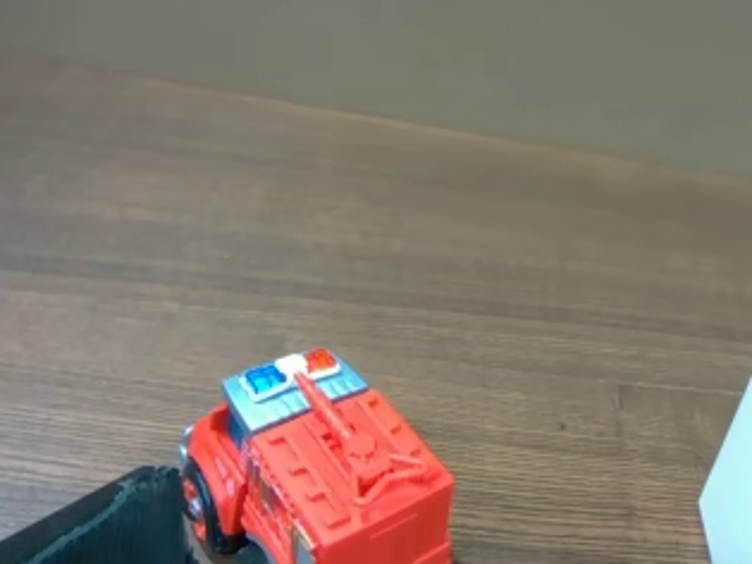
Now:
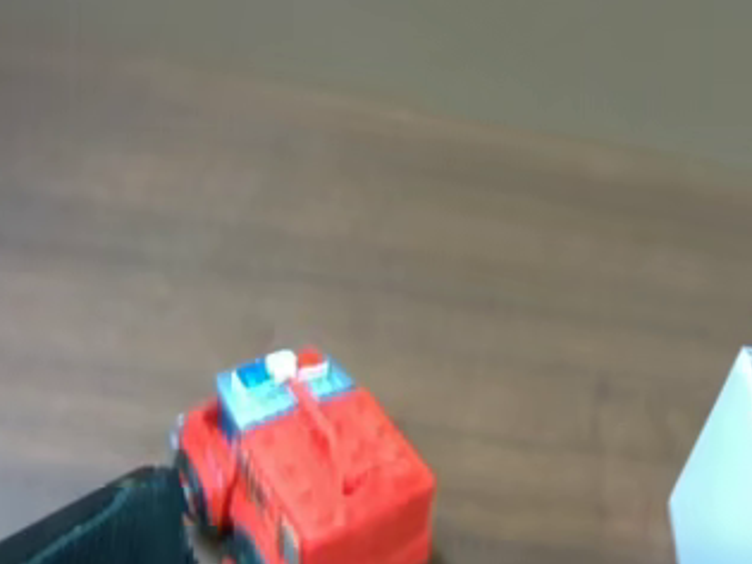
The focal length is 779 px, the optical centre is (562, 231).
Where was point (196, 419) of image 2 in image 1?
[205, 426]
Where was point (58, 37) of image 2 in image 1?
[61, 59]
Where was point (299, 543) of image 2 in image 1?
[313, 549]
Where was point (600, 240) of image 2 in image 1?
[614, 241]
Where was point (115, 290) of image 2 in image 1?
[121, 304]
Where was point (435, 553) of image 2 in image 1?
[456, 558]
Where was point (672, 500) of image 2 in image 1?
[701, 501]
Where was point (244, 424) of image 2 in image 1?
[254, 427]
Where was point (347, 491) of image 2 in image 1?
[362, 492]
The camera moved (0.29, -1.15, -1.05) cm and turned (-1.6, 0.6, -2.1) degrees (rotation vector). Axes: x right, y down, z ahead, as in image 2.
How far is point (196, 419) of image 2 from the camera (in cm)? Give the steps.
Same point in image 1: (205, 426)
Lens distortion: small
Corrected for the turn = (205, 426) rotated by (1.6, -0.6, 2.1) degrees = (191, 391)
Disparity in y = 391 - 419 = -28 px
Pixels from centre = 391 - 231 = 160 px
Depth = (focal length * move down - pixels from centre * move ahead) / disparity = (779 * (-1.15) - 160 * (-1.05)) / (-28) = (-895.85 - (-168)) / (-28) = -727.85 / (-28) = 26.0 cm
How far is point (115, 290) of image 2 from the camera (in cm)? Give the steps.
Same point in image 1: (121, 304)
Lens distortion: small
Corrected for the turn = (121, 304) rotated by (1.6, -0.6, 2.1) degrees = (109, 266)
Disparity in y = 266 - 290 = -24 px
Pixels from centre = 266 - 231 = 35 px
Depth = (focal length * move down - pixels from centre * move ahead) / disparity = (779 * (-1.15) - 35 * (-1.05)) / (-24) = (-895.85 - (-36.75)) / (-24) = -859.1 / (-24) = 35.8 cm
